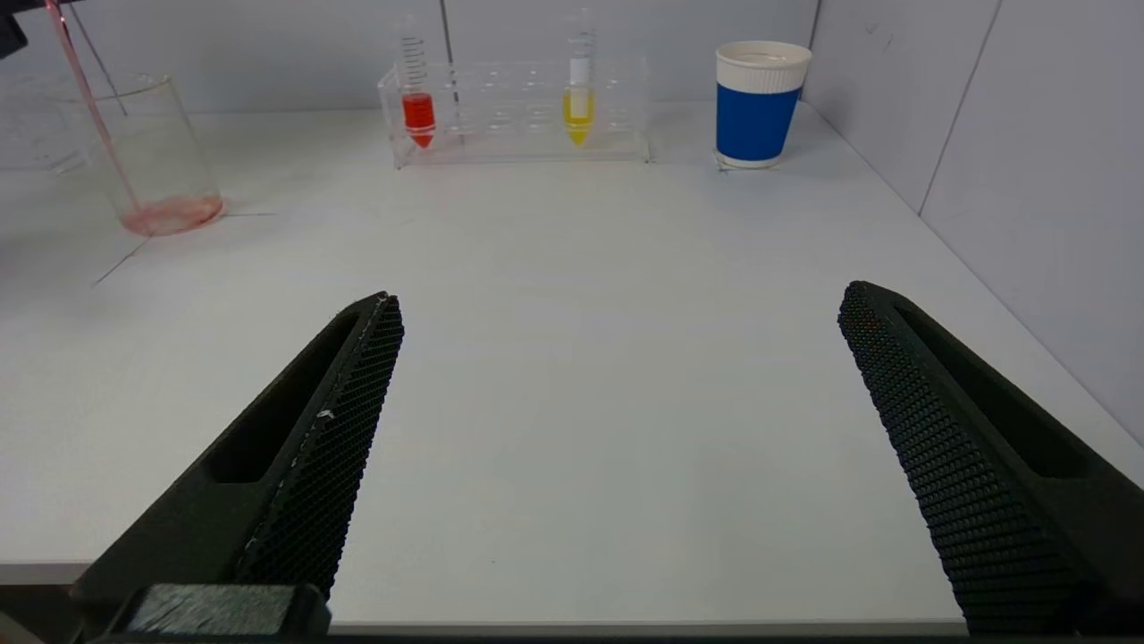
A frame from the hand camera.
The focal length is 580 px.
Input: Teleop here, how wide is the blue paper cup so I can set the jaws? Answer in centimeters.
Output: 6.3
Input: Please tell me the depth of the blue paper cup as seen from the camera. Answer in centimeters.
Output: 45.5
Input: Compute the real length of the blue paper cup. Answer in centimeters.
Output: 10.9
